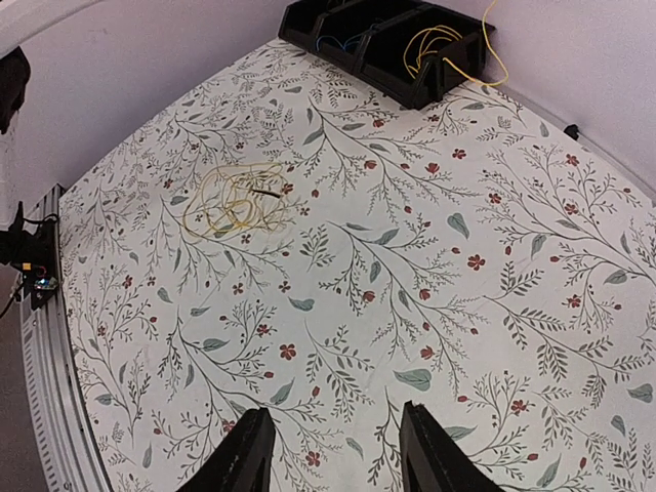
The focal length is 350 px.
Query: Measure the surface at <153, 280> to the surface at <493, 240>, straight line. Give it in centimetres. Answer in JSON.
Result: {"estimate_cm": 40.1}
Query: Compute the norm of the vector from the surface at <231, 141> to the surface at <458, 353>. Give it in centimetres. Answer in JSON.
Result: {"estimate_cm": 42.2}
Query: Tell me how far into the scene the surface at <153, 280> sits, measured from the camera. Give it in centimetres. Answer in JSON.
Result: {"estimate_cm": 40.7}
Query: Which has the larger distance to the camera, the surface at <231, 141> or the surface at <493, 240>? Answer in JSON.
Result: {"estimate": "surface at <231, 141>"}
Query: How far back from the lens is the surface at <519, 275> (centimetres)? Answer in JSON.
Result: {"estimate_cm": 30.2}
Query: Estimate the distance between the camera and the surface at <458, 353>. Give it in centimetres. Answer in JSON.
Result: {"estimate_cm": 28.3}
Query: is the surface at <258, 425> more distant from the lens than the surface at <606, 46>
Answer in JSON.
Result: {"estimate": false}
